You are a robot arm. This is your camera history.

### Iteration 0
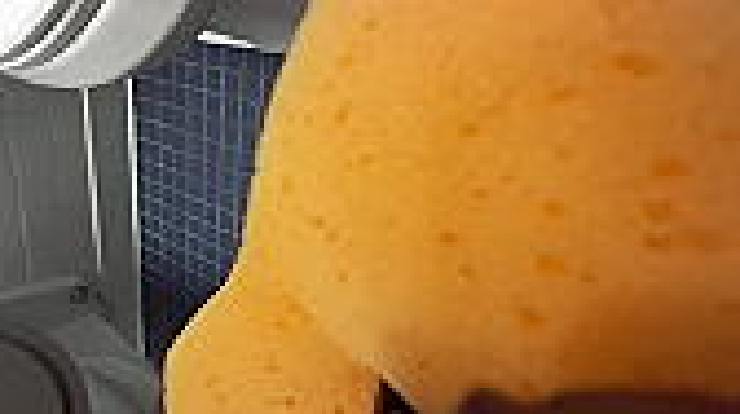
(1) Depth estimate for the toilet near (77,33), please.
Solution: 30.3 cm
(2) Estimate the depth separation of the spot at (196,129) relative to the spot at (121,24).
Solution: 54.3 cm

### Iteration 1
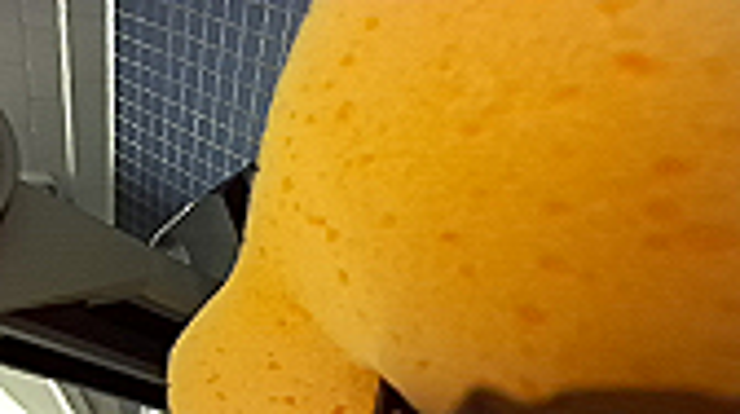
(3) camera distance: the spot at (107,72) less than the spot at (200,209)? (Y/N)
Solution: N
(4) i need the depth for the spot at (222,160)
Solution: 85.4 cm
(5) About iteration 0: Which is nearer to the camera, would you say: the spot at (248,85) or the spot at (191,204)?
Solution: The spot at (248,85)

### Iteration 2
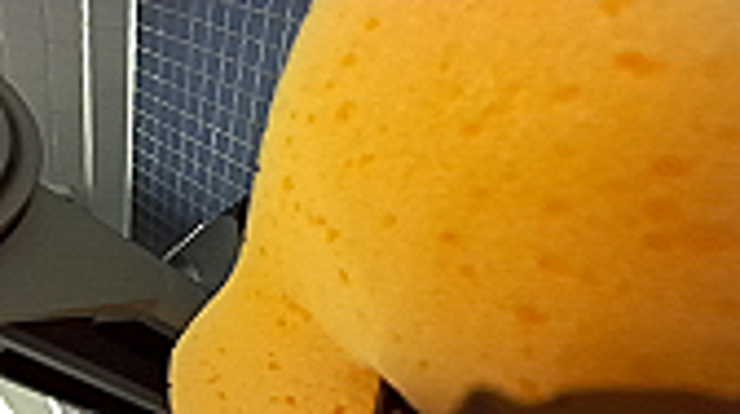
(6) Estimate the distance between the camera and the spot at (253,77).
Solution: 74.6 cm
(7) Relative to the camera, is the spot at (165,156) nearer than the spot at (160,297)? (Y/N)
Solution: N
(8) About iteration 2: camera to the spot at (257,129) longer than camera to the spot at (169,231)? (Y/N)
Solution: N

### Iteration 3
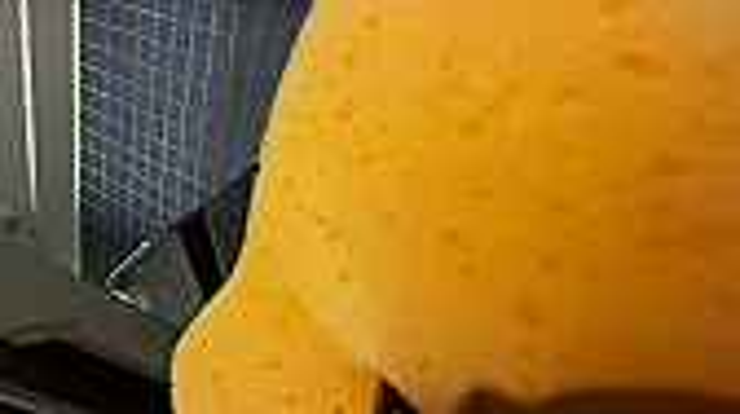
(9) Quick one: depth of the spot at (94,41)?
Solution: 85.6 cm
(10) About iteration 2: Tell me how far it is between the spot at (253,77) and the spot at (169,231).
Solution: 52.1 cm
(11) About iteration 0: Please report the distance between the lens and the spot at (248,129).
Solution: 77.7 cm
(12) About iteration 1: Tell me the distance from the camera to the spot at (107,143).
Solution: 103.5 cm
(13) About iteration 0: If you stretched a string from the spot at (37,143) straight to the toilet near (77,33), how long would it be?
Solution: 70.4 cm
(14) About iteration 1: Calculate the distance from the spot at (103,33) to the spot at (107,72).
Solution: 9.4 cm
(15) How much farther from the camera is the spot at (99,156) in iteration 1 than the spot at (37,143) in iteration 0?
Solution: 21.0 cm
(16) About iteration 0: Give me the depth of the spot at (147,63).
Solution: 36.0 cm
